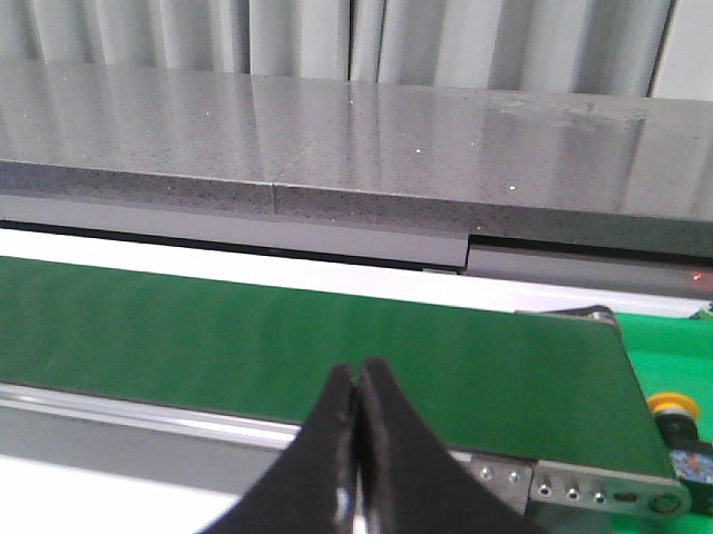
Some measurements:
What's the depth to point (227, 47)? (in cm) about 119.2 cm
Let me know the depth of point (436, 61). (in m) about 1.171 m
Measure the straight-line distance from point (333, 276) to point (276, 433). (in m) about 0.299 m
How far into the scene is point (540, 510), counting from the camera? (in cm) about 36.4 cm
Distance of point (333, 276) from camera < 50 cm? no
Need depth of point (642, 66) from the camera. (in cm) about 107.5 cm
